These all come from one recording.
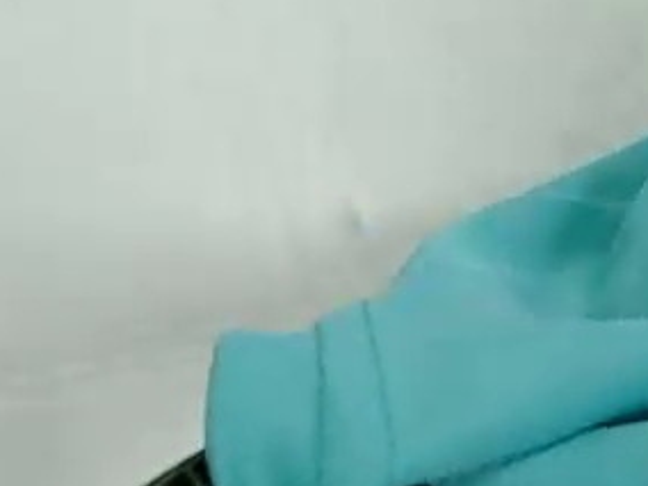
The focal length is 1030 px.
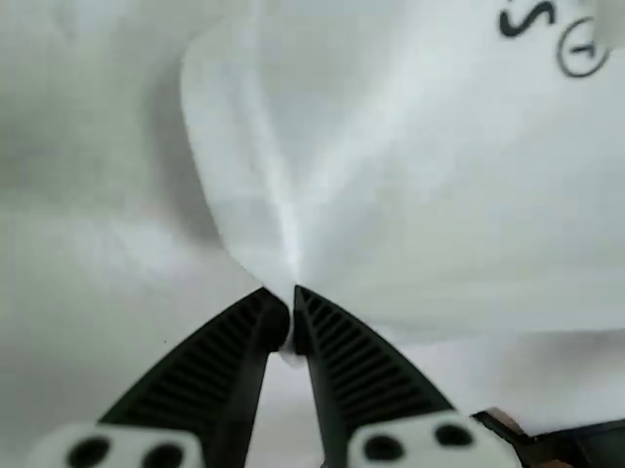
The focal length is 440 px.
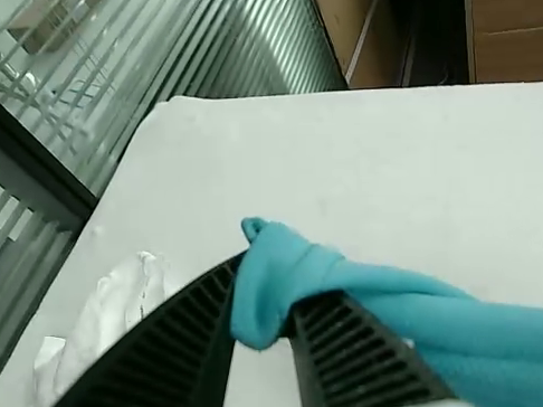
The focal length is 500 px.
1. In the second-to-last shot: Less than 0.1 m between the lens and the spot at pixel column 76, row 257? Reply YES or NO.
NO
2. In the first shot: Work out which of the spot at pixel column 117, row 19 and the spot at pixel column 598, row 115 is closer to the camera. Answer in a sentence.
Between the spot at pixel column 117, row 19 and the spot at pixel column 598, row 115, the one closer to the camera is the spot at pixel column 598, row 115.
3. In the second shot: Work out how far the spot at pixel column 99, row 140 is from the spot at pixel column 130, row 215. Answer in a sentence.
Going straight from the spot at pixel column 99, row 140 to the spot at pixel column 130, row 215 covers 0.025 m.
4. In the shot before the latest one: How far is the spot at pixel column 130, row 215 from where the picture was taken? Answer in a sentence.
The spot at pixel column 130, row 215 lies at roughly 0.138 m from the camera.
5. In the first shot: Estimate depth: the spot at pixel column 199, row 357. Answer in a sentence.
The camera's distance to the spot at pixel column 199, row 357 comes out to 0.313 m.
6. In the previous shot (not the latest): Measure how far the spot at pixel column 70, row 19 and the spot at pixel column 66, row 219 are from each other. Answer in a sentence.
The distance from the spot at pixel column 70, row 19 to the spot at pixel column 66, row 219 is 0.059 m.
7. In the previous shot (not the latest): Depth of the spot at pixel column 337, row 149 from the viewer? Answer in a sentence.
The scene depth at the spot at pixel column 337, row 149 is 0.132 m.
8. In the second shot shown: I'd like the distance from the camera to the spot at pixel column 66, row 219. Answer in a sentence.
The picture puts the spot at pixel column 66, row 219 at a depth of 0.137 m.
